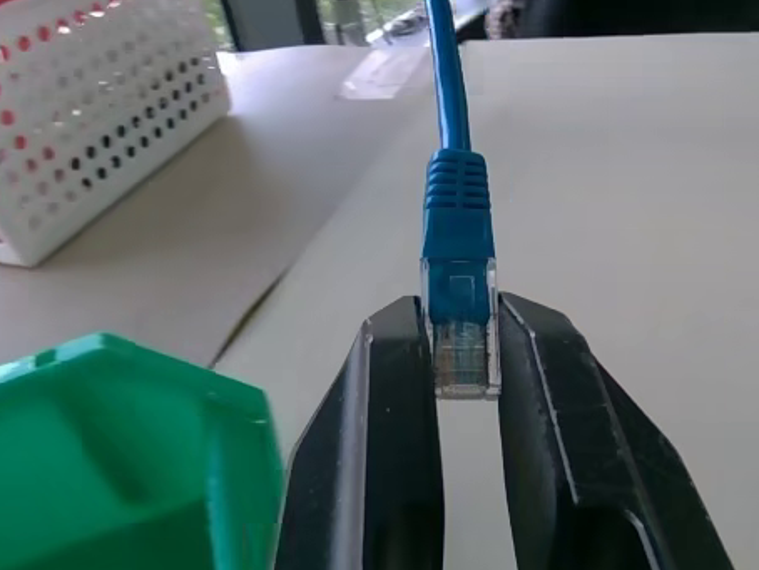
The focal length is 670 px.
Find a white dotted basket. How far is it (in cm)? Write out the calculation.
Pixel: (19, 119)
Edge pixels: (3, 5), (89, 219)
Span in the image = √((89 - 3)² + (219 - 5)²) = 231 px
Physical span ≈ 12.8 cm
Depth = focal length · physical span / span in the image = 670 · 12.8 / 231 = 37.1 cm
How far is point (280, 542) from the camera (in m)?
0.061
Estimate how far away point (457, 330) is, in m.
0.097
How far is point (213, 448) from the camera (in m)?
0.197
